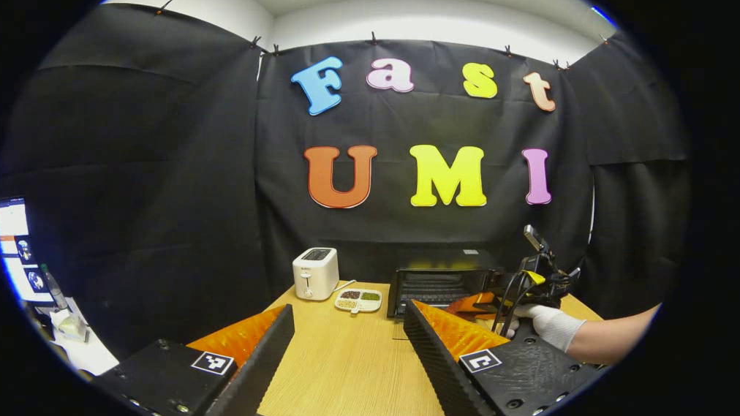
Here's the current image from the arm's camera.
Comparing how far the surface at column 164, row 150 and the surface at column 237, row 204 are from the camera, the farther is the surface at column 237, row 204.
From the lens, the surface at column 520, row 158 is about 35.0 inches away.
The surface at column 346, row 178 is at a depth of 38.6 inches.
